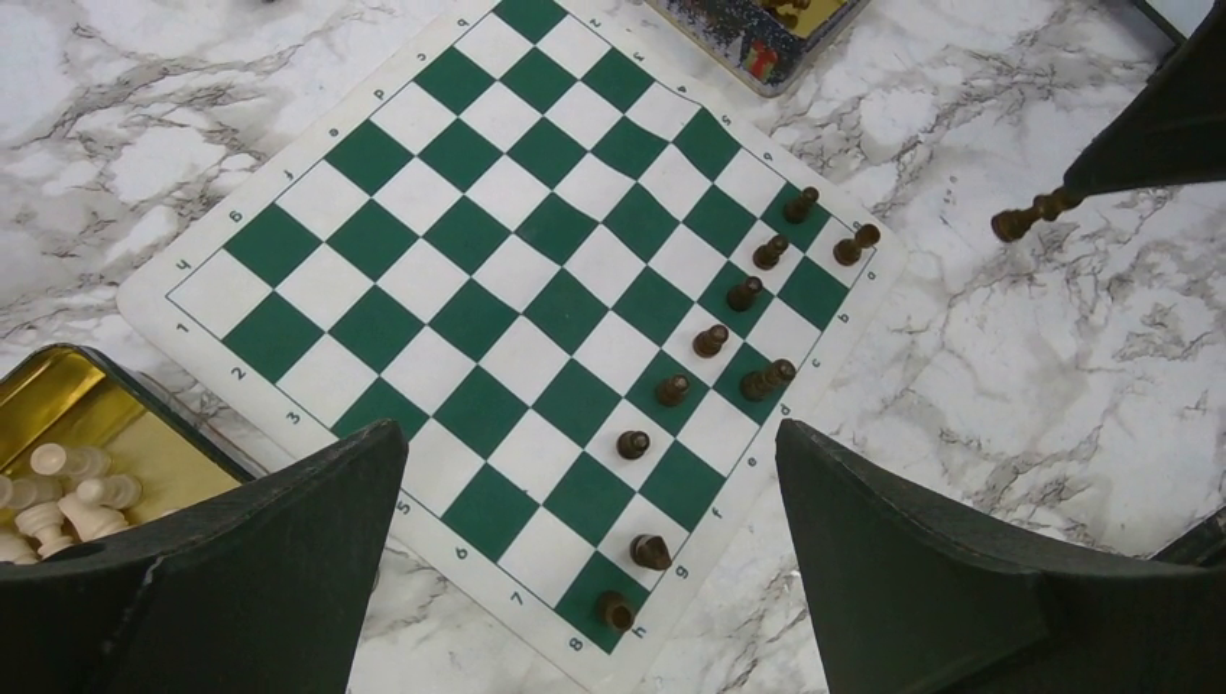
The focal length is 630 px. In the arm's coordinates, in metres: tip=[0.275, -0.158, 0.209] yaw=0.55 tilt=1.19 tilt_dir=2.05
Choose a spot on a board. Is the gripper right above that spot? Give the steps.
Board: at (457, 275)
Spot straight below the gripper: (541, 503)
Error right in the picture ≈ -0.051 m
Error up in the picture ≈ 0.125 m
Picture right, in the arm's axes = (cos(yaw), sin(yaw)) = (cos(0.55), sin(0.55)) = (0.853, 0.523)
Picture up, in the arm's axes = (-sin(yaw), cos(yaw)) = (-0.523, 0.853)
Move = error right × picture right + error up × picture up = -0.051 × (0.853, 0.523) + 0.125 × (-0.523, 0.853) = (-0.109, 0.080) m
New position = tip + move = (0.275, -0.158) + (-0.109, 0.080) = (0.166, -0.078) m
Distance to move = √((-0.109)² + 0.080²) = 0.135 m
Lined up (within 0.02 m)? 0.135 ≥ 0.02, so no
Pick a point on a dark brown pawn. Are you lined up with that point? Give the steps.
Dark brown pawn: at (709, 340)
Spot straight below the gripper: (541, 503)
Error right in the picture ≈ 0.089 m
Error up in the picture ≈ 0.088 m
Picture right, in the arm's axes = (cos(yaw), sin(yaw)) = (cos(0.55), sin(0.55)) = (0.853, 0.523)
Picture up, in the arm's axes = (-sin(yaw), cos(yaw)) = (-0.523, 0.853)
Move = error right × picture right + error up × picture up = 0.089 × (0.853, 0.523) + 0.088 × (-0.523, 0.853) = (0.030, 0.122) m
New position = tip + move = (0.275, -0.158) + (0.030, 0.122) = (0.305, -0.036) m
Distance to move = √(0.030² + 0.122²) = 0.126 m
Lined up (within 0.02 m)? 0.126 ≥ 0.02, so no
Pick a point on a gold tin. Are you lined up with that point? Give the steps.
Gold tin: at (74, 401)
Spot straight below the gripper: (541, 503)
Error right in the picture ≈ -0.226 m
Error up in the picture ≈ 0.046 m
Picture right, in the arm's axes = (cos(yaw), sin(yaw)) = (cos(0.55), sin(0.55)) = (0.853, 0.523)
Picture up, in the arm's axes = (-sin(yaw), cos(yaw)) = (-0.523, 0.853)
Move = error right × picture right + error up × picture up = -0.226 × (0.853, 0.523) + 0.046 × (-0.523, 0.853) = (-0.217, -0.079) m
New position = tip + move = (0.275, -0.158) + (-0.217, -0.079) = (0.058, -0.237) m
Distance to move = √((-0.217)² + (-0.079)²) = 0.231 m
Lined up (within 0.02 m)? 0.231 ≥ 0.02, so no
